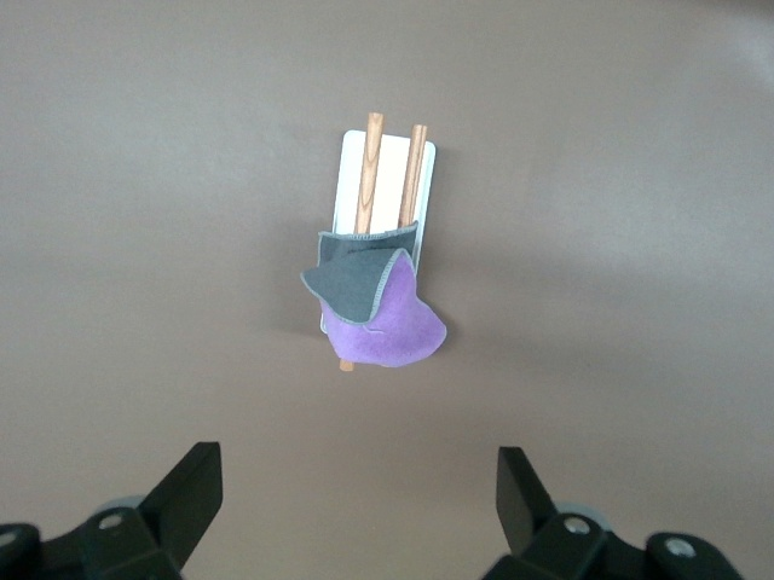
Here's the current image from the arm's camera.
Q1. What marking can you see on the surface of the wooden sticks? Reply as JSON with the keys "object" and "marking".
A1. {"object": "wooden sticks", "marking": "wood grain"}

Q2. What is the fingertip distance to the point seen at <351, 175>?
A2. 42.8 cm

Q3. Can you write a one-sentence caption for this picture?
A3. A purple and grey cloth lies draped over two wooden sticks and a white rectangular object on a plain surface.

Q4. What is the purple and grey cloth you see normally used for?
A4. Wiping and cleaning surfaces

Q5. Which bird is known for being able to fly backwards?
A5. The hummingbird

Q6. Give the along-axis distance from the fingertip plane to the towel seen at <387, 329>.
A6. 29.4 cm

